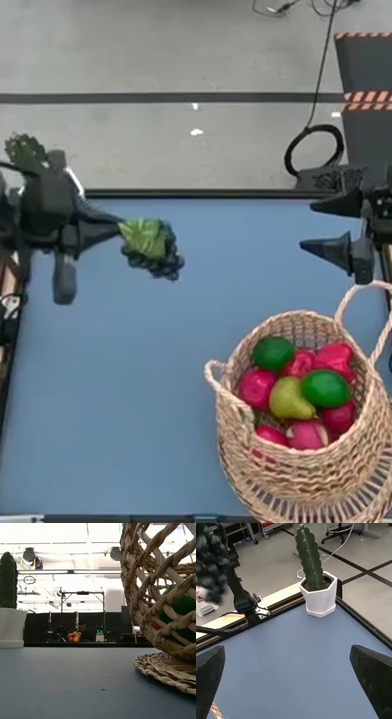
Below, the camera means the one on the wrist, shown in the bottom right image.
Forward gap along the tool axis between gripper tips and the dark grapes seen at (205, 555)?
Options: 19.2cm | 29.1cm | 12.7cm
19.2cm
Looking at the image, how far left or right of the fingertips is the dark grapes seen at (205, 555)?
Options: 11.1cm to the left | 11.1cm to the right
11.1cm to the left
